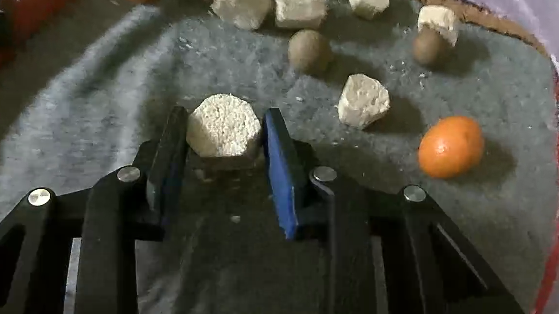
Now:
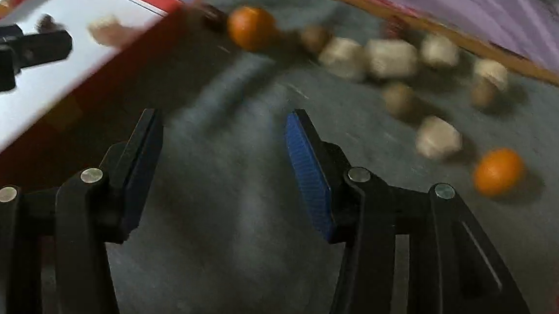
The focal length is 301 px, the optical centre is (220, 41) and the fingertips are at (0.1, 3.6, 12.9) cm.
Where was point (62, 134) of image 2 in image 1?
out of view
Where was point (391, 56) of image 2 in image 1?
out of view
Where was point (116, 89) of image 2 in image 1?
[7, 54]
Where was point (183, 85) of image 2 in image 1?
[67, 44]
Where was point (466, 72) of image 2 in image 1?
[406, 22]
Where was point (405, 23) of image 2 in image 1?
out of view
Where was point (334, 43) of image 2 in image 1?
out of view
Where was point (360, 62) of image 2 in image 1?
[262, 7]
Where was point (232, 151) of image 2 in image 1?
[104, 112]
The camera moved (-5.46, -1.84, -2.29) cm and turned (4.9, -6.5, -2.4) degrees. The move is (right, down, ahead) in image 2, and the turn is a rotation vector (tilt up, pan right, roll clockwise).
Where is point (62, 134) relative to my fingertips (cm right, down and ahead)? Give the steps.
Same point in image 1: out of view, so can't triangulate
Estimated depth ≈ 19.3 cm
Right of the camera ≈ -11.7 cm
Down from the camera ≈ 6.9 cm
From the fingertips = (right, down, depth) − fingertips = (-11.7, 6.9, 19.3) − (0.1, 3.6, 12.9) = (-11.8, 3.3, 6.4) cm
If I closed now, would that point be between the fingertips? no
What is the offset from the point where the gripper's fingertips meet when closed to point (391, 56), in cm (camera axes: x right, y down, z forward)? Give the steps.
Same point in image 1: out of view, so can't triangulate
Estimated depth ≈ 17.8 cm
Right of the camera ≈ 11.4 cm
Down from the camera ≈ 1.0 cm
From the fingertips = (right, down, depth) − fingertips = (11.4, 1.0, 17.8) − (0.1, 3.6, 12.9) = (11.3, -2.6, 4.9) cm
If I closed now, would that point be between the fingertips? no
